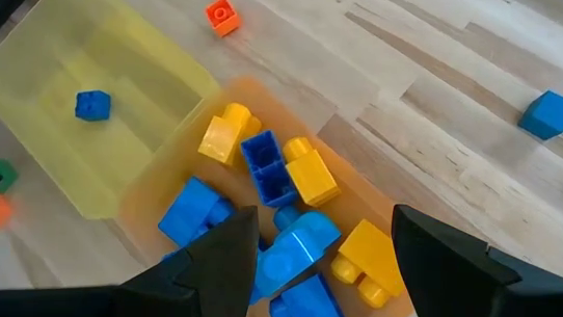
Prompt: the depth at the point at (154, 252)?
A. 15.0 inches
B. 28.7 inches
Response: A

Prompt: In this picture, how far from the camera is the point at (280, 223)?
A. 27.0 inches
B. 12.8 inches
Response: B

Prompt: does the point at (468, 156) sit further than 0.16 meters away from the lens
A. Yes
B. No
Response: A

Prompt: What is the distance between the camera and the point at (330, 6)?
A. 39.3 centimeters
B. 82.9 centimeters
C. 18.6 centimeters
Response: A

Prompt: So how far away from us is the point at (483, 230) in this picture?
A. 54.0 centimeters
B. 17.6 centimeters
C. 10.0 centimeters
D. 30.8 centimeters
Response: D

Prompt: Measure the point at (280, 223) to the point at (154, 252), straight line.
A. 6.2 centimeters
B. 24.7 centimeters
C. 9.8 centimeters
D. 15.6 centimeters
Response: D

